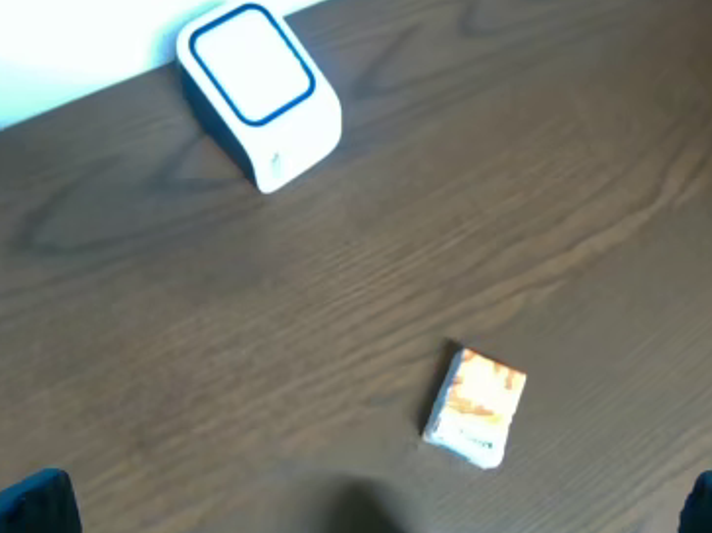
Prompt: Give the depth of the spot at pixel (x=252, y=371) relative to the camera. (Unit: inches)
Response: 19in

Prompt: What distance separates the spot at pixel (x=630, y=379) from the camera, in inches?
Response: 20in

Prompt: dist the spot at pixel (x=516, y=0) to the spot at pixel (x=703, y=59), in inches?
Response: 8in

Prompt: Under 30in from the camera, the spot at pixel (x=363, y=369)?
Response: yes

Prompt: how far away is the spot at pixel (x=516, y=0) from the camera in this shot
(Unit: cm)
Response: 66cm

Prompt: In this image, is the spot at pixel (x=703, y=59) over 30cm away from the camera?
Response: yes

